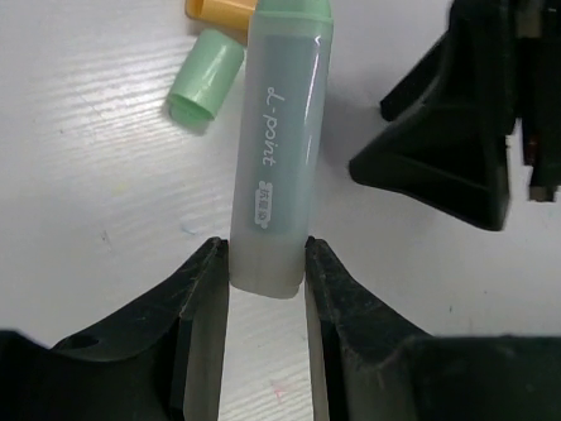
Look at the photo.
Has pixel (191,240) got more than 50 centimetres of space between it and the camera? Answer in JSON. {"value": false}
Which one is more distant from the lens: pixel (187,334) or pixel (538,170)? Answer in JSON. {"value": "pixel (538,170)"}
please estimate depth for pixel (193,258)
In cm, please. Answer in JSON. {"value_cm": 12.5}
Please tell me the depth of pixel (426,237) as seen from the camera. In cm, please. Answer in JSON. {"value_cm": 28.0}
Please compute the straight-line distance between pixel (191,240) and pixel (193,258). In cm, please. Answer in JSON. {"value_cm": 10.4}
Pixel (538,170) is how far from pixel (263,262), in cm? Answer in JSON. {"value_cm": 11.8}
